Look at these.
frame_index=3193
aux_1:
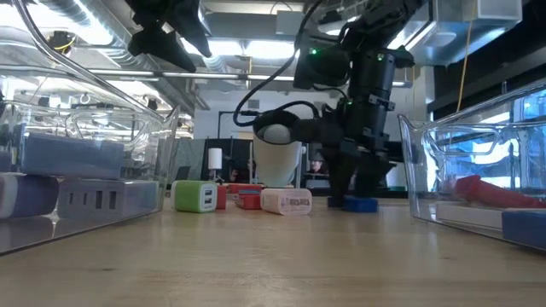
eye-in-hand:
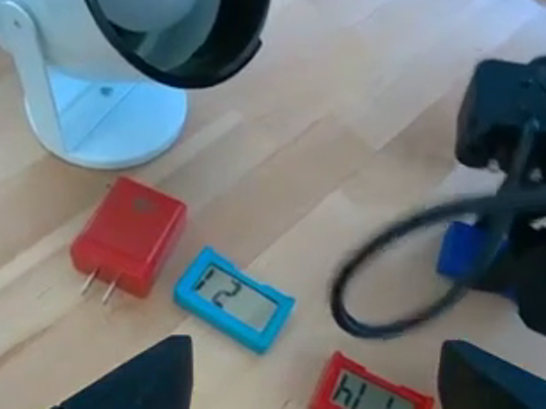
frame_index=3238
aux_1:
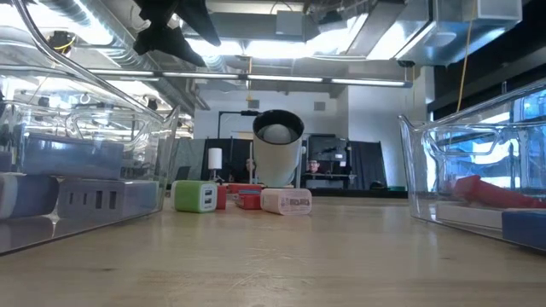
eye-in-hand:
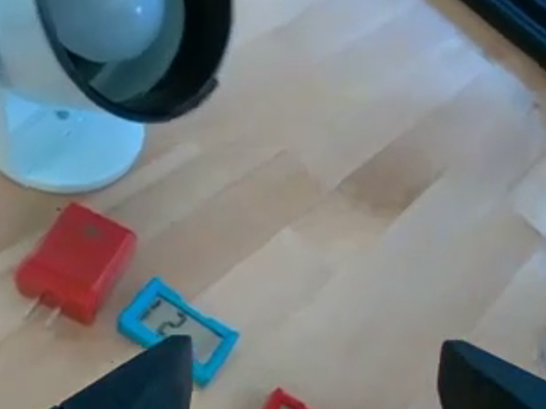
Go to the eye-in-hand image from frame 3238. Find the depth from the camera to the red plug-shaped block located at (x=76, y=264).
31.6 cm

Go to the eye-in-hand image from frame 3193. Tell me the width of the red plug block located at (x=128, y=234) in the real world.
4.7 cm

